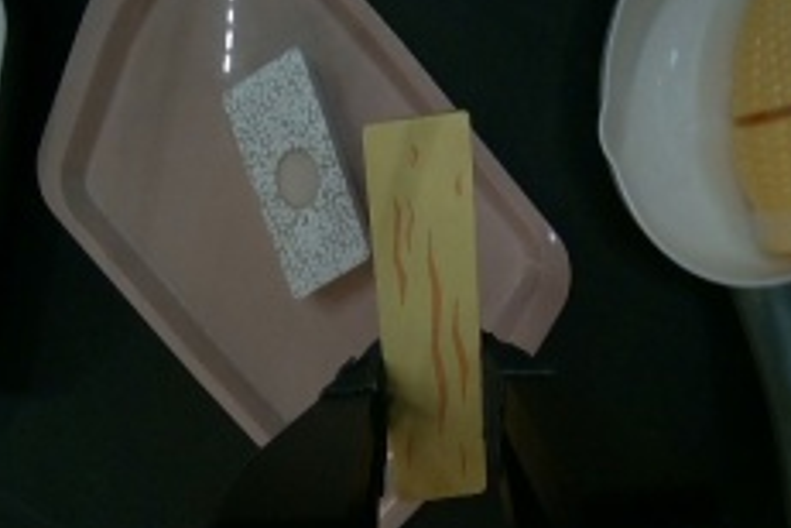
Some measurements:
gripper opening for the egg block at (429,296) (cm): 2
distance from the egg block at (429,296) to the rice at (303,169) (cm): 11
closest to lens, the egg block at (429,296) or the rice at (303,169): egg block
